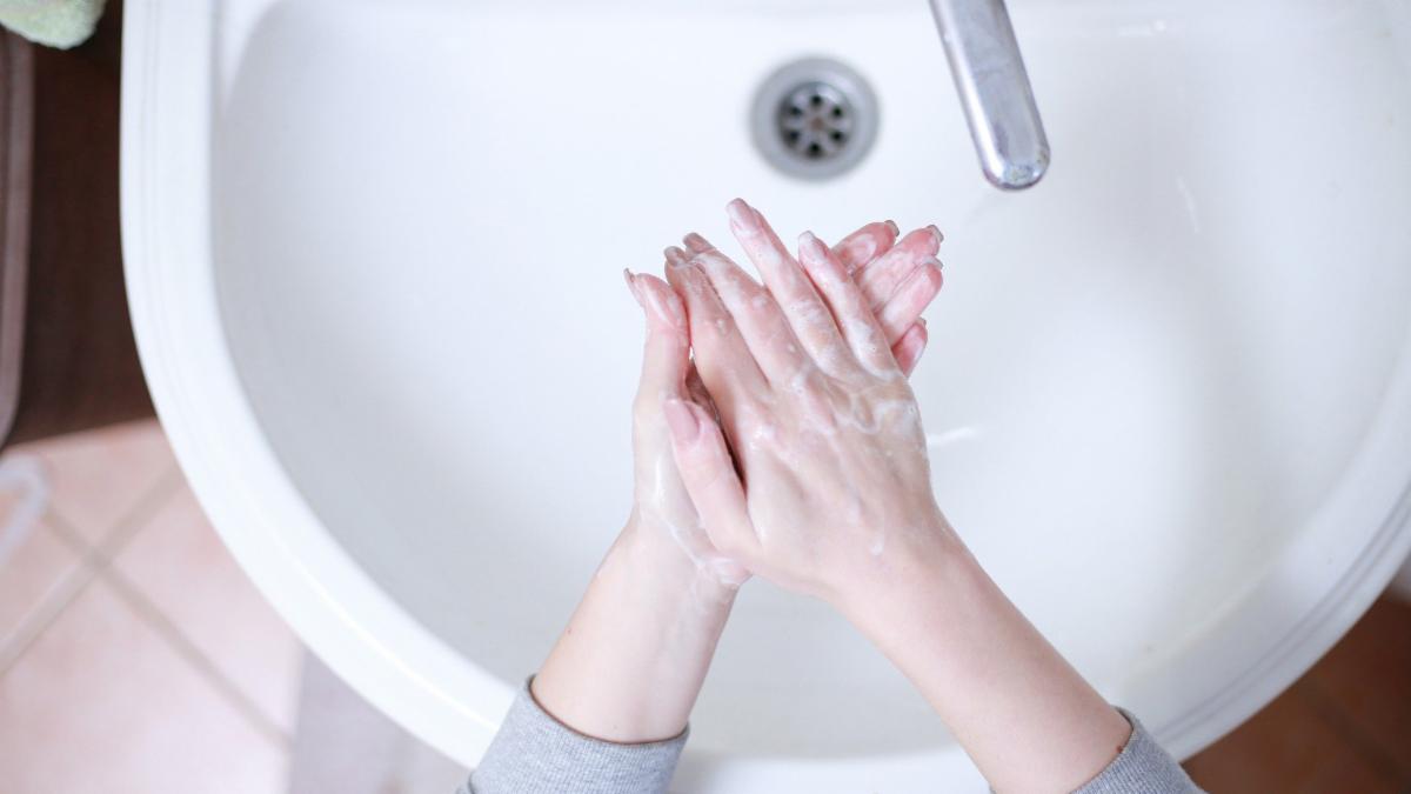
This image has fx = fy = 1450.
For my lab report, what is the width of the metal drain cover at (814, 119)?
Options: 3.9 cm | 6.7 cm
6.7 cm

